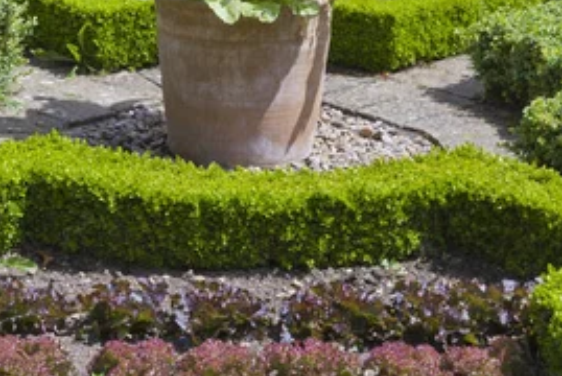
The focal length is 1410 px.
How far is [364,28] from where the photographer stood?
900 cm

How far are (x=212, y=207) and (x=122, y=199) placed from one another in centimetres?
39

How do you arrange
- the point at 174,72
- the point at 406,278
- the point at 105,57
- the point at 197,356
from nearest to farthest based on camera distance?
1. the point at 197,356
2. the point at 406,278
3. the point at 174,72
4. the point at 105,57

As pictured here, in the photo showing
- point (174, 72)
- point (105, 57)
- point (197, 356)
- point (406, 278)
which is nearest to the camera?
point (197, 356)

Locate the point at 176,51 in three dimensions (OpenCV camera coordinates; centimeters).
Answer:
(-53, -69, 708)

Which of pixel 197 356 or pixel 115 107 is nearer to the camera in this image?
pixel 197 356

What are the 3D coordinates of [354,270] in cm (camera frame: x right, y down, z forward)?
(32, 36, 619)

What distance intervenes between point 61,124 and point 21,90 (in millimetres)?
770

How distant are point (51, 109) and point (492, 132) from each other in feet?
8.37

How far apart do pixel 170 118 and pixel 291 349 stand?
2462 mm

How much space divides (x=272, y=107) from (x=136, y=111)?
1.29 meters

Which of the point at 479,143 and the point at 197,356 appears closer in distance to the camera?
the point at 197,356

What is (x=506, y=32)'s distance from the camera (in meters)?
8.40

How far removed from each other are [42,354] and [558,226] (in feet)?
7.42

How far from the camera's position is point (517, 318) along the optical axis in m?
5.52

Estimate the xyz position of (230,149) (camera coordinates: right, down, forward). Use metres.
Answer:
(-0.26, -0.20, 7.19)

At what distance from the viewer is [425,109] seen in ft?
27.7

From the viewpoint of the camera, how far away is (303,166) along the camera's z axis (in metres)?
7.36

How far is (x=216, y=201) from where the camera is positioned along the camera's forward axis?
19.8 ft

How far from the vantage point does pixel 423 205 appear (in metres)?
6.20

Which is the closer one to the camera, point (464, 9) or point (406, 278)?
point (406, 278)

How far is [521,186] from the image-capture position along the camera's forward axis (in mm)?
6196

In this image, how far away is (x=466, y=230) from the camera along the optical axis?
6.27m
